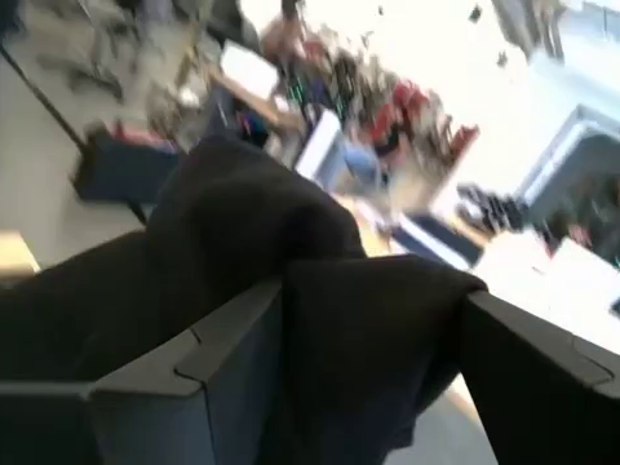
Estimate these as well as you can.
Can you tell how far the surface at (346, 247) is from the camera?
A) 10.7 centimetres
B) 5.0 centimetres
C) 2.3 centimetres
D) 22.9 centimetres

A) 10.7 centimetres

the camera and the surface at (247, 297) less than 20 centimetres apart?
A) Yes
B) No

A) Yes

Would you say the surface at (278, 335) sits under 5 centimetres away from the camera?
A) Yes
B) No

B) No

